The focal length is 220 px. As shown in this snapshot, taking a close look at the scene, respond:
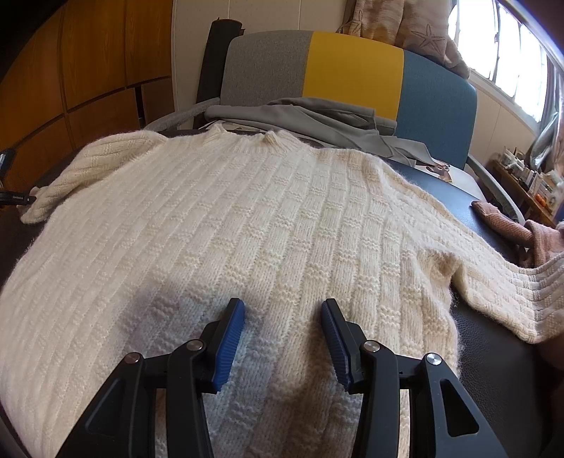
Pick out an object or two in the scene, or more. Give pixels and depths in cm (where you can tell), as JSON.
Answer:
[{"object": "grey garment", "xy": [317, 116], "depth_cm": 62.5}, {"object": "cream knitted sweater", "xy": [282, 211], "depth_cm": 17.7}, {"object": "black padded table", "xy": [494, 352]}, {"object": "pink knit", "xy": [511, 226]}]

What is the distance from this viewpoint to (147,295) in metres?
0.117

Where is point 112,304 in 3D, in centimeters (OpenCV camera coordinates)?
(-11.4, 4.0, 10.7)

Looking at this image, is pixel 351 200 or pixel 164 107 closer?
pixel 351 200

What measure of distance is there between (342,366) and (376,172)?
0.730 ft

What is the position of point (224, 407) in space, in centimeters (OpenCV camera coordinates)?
(-2.9, 8.0, 8.2)

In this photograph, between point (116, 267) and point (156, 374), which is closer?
point (156, 374)

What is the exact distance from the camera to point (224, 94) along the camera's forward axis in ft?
2.595

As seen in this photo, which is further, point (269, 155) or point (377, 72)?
point (377, 72)

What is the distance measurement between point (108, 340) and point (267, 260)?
12.1cm

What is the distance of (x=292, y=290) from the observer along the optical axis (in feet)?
0.418

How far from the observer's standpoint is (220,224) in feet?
0.535

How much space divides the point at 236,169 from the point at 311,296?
0.541 ft

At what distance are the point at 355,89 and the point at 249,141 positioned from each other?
0.666 meters

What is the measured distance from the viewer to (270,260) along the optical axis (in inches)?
5.59

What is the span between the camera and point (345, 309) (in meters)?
0.119

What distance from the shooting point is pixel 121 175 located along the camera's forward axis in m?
0.225

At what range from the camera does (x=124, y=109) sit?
724mm
